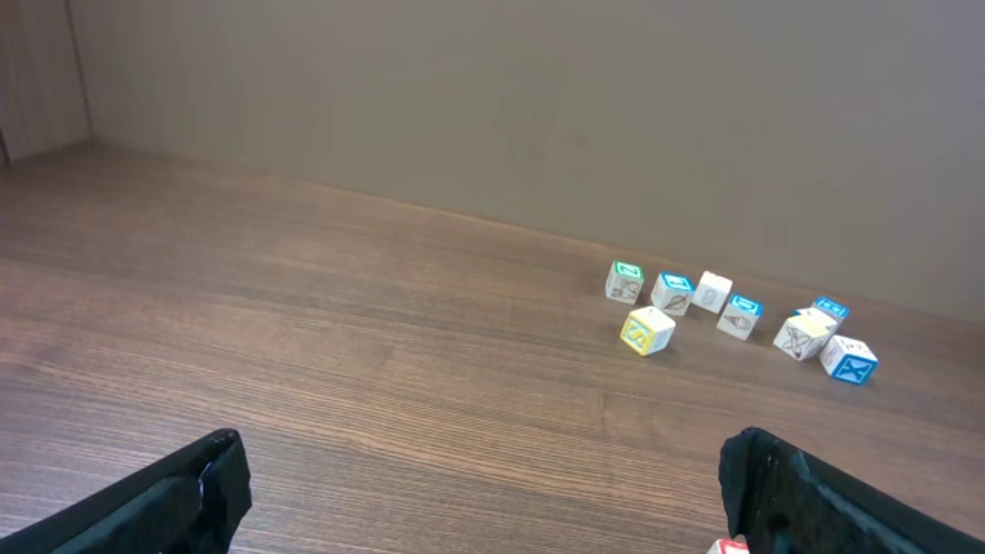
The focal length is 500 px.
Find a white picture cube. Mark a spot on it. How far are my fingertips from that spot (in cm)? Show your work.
Where the fingertips would meet: pixel (490, 455), depth ≈ 9.5 cm
White picture cube: pixel (671, 294), depth ≈ 49.6 cm
Forward = object depth - fingertip depth = 49.6 - 9.5 = 40.1 cm
Right of the fingertips ≈ 17.6 cm
Down from the fingertips ≈ -1.8 cm
Total distance = √(forward² + right² + down²) = √(40.1² + 17.6² + (-1.8)²) = 43.8 cm
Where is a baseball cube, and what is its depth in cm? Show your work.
Location: (624, 283)
Edge pixels: (619, 301), (630, 264)
Size in the image = √((630 - 619)² + (301 - 264)²) = 39 px
True size ≈ 3.9 cm
Depth = focal length × true size / size in the image = 500 × 3.9 / 39 = 50.0 cm
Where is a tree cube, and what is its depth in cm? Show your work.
Location: (648, 330)
Edge pixels: (626, 318), (667, 343)
Size in the image = √((667 - 626)² + (343 - 318)²) = 48 px
True size ≈ 4.1 cm
Depth = focal length × true size / size in the image = 500 × 4.1 / 48 = 42.7 cm
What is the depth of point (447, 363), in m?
0.376
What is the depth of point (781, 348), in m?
0.490
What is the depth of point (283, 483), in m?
0.265
